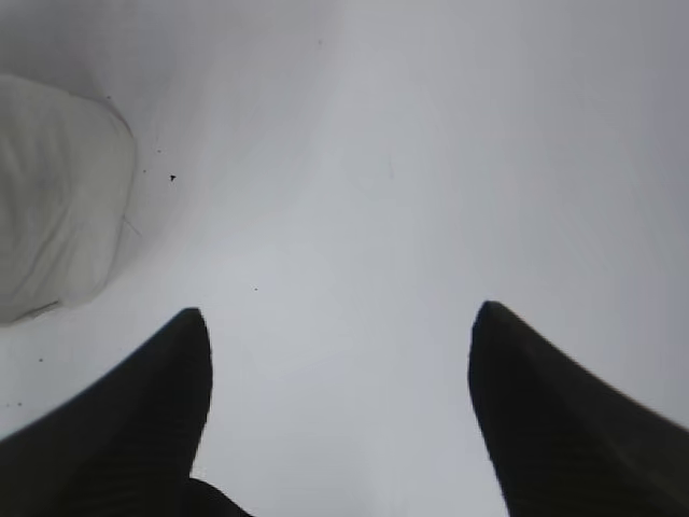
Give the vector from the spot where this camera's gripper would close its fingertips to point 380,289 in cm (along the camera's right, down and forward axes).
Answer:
(2.3, 0.8, 22.4)

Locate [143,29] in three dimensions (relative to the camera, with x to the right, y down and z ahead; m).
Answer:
(-0.134, -0.138, 0.352)

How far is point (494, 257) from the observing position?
339mm

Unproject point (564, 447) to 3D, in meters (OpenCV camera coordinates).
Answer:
(0.031, 0.030, 0.077)

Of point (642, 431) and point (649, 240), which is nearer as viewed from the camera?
point (642, 431)

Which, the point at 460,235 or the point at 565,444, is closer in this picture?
the point at 565,444

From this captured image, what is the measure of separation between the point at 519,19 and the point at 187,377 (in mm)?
315

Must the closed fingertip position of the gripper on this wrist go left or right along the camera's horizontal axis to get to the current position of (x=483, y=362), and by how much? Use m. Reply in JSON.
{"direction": "right", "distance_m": 0.030}

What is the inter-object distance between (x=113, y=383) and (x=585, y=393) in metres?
0.07

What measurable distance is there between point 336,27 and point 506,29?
0.353 feet

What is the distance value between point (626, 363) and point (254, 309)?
0.785 feet

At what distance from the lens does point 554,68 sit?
333 millimetres

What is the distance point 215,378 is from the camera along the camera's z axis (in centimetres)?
35.5

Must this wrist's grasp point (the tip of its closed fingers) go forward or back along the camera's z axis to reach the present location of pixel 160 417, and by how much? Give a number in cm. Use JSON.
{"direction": "back", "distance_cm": 2.9}

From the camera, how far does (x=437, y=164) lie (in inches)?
13.39

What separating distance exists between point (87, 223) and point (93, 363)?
0.12 m

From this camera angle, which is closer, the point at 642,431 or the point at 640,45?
the point at 642,431

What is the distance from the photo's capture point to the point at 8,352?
36.5 cm

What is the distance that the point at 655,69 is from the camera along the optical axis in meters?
0.33

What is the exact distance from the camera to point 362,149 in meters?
0.34

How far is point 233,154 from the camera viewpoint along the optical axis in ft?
1.15

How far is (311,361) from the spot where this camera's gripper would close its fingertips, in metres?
0.24

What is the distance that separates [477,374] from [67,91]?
0.34 m

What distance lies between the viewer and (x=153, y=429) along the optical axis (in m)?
0.09

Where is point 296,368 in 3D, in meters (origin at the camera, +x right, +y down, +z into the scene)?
(-0.033, 0.086, 0.351)
